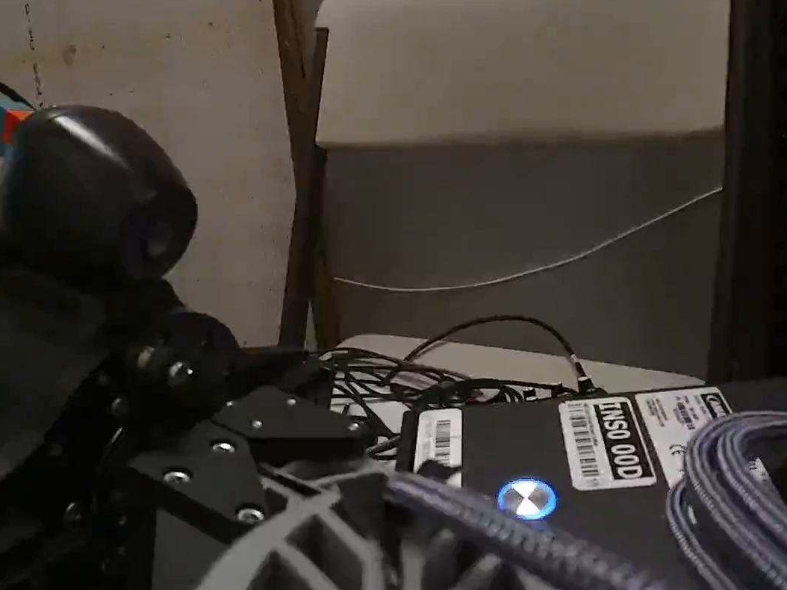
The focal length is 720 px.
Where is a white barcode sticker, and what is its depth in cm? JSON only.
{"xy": [605, 446], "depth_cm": 23.7}
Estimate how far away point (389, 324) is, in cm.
114.2
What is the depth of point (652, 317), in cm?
111.2
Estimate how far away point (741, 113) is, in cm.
57.6
